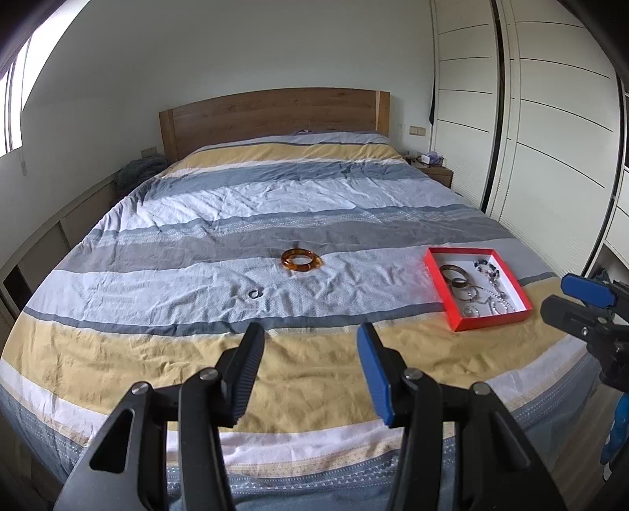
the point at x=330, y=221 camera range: 69.1 centimetres
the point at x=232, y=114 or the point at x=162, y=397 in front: the point at x=162, y=397
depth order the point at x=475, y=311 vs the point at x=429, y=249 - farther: the point at x=429, y=249
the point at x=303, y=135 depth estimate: 151.8 centimetres
